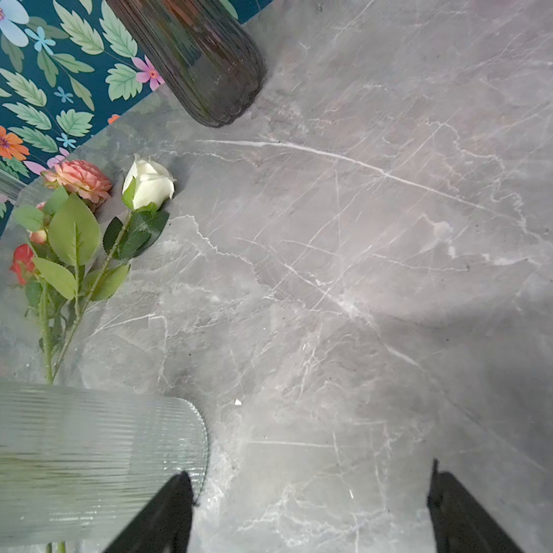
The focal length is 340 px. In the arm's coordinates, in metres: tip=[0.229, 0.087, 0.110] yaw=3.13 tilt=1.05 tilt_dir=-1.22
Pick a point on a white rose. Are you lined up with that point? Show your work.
White rose: pixel (155, 181)
Where the gripper would land, going straight down: (412, 486)
Error right in the image ≈ -0.223 m
Error up in the image ≈ 0.272 m
Image right, in the arm's axes = (cos(yaw), sin(yaw)) = (cos(3.13), sin(3.13)) = (-1.000, 0.012)
Image up, in the arm's axes = (-sin(yaw), cos(yaw)) = (-0.012, -1.000)
Move = error right × image right + error up × image up = -0.223 × (-1.000, 0.012) + 0.272 × (-0.012, -1.000) = (0.220, -0.275) m
New position = tip + move = (0.229, 0.087) + (0.220, -0.275) = (0.449, -0.188) m
Length of the move = √(0.220² + (-0.275)²) = 0.352 m
Lined up (within 0.02 m)? 0.352 ≥ 0.02, so no
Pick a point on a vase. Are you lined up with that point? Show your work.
Vase: pixel (196, 43)
Where the gripper would land, going straight down: (412, 486)
Error right in the image ≈ -0.129 m
Error up in the image ≈ 0.350 m
Image right, in the arm's axes = (cos(yaw), sin(yaw)) = (cos(3.13), sin(3.13)) = (-1.000, 0.012)
Image up, in the arm's axes = (-sin(yaw), cos(yaw)) = (-0.012, -1.000)
Move = error right × image right + error up × image up = -0.129 × (-1.000, 0.012) + 0.350 × (-0.012, -1.000) = (0.125, -0.352) m
New position = tip + move = (0.229, 0.087) + (0.125, -0.352) = (0.354, -0.265) m
Length of the move = √(0.125² + (-0.352)²) = 0.374 m
Lined up (within 0.02 m)? 0.374 ≥ 0.02, so no
